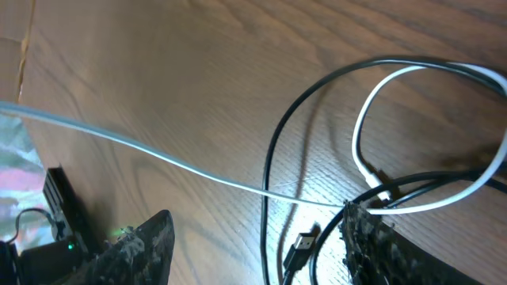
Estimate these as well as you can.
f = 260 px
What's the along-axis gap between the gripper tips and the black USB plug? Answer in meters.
0.072 m
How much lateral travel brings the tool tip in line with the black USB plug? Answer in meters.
0.037 m right
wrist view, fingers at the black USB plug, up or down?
down
